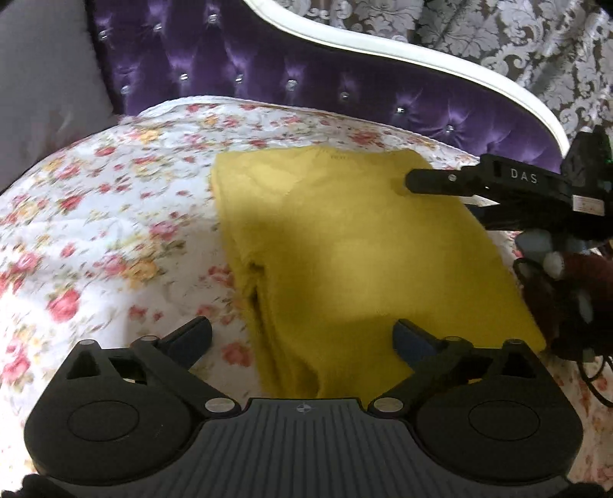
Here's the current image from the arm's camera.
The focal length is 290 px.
farther object (the spot at (148, 69) | the spot at (500, 370)):
the spot at (148, 69)
farther object (the spot at (159, 243) | the spot at (86, 325)):
the spot at (159, 243)
farther object (the spot at (214, 71) | the spot at (149, 360)):
the spot at (214, 71)
the spot at (177, 81) camera distance:
41 centimetres
range the spot at (148, 69) to the spot at (86, 325):
48 centimetres
